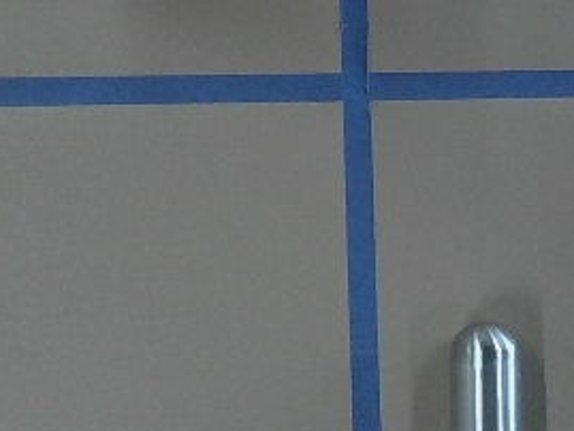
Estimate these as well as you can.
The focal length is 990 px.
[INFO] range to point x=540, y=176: 34.8 cm
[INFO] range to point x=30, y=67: 35.6 cm
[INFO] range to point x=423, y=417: 34.7 cm
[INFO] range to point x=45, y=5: 35.6 cm
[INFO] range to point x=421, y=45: 35.1 cm
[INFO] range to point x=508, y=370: 33.6 cm
